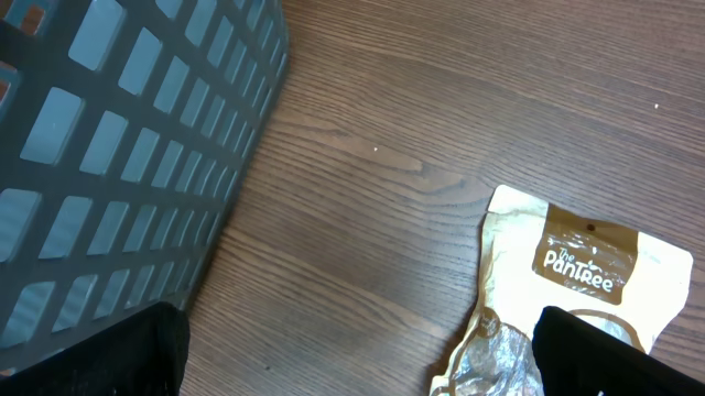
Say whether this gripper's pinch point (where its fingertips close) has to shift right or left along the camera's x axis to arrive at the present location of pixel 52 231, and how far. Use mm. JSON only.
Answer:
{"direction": "left", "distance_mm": 115}

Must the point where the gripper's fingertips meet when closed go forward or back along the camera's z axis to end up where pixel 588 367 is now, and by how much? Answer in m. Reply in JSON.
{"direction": "back", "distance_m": 0.021}

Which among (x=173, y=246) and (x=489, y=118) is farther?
(x=489, y=118)

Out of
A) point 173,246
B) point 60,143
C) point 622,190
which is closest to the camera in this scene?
point 60,143

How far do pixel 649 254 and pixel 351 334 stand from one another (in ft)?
0.799

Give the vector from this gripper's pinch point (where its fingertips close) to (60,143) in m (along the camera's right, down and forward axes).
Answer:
(-0.104, -0.053, 0.031)

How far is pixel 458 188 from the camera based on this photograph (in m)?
0.312

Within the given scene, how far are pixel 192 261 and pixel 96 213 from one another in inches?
4.76

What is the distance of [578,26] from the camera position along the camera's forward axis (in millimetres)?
318

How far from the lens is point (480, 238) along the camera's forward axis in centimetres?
30.4

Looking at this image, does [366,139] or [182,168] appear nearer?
[182,168]

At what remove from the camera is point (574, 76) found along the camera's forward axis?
313 mm

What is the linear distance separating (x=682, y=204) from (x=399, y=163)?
0.233 meters

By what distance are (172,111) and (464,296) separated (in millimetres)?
254

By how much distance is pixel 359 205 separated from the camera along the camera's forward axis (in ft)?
1.049

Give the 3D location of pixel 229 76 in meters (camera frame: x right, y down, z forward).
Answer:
(-0.078, -0.077, 0.225)

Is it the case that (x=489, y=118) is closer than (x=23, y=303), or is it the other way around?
(x=23, y=303)

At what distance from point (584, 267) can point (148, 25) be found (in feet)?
1.038

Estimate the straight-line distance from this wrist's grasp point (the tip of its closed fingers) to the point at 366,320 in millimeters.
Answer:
224

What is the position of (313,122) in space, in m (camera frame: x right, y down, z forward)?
(-0.037, -0.071, 0.335)

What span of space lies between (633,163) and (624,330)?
0.137 metres

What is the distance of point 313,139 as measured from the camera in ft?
1.091

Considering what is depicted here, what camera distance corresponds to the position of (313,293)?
1.033ft

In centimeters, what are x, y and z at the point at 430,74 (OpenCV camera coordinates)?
(7.1, -11.4, 32.8)

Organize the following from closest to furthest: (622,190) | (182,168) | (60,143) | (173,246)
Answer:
(60,143), (182,168), (173,246), (622,190)

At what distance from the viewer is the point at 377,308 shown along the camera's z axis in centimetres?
30.7

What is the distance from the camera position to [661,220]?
0.289 m
